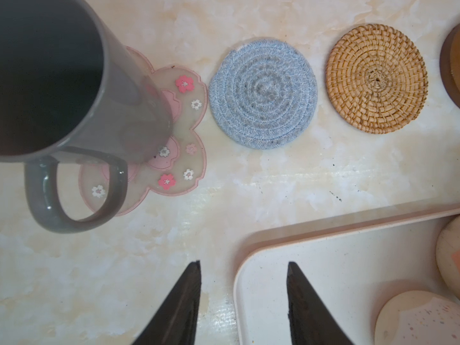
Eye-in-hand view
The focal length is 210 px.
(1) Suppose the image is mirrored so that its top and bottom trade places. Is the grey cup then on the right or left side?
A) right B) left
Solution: B
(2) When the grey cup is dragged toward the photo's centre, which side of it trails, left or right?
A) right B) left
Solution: B
